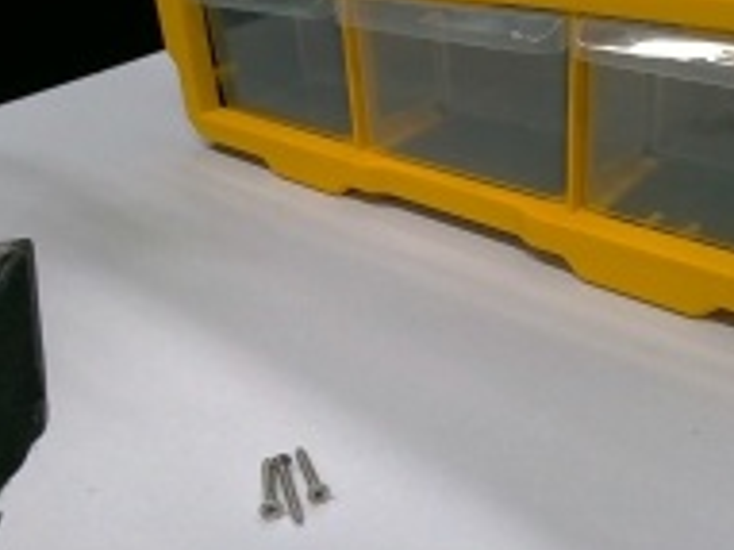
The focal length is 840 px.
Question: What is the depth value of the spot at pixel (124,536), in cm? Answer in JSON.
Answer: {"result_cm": 25.2}

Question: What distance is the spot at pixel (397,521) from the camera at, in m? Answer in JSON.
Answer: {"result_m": 0.247}

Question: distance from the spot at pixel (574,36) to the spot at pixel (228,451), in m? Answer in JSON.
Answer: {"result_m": 0.188}

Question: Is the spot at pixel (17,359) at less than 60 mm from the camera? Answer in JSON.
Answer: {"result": false}

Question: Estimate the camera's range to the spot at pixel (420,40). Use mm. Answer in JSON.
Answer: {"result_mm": 361}

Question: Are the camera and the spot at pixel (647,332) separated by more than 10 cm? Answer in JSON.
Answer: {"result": true}

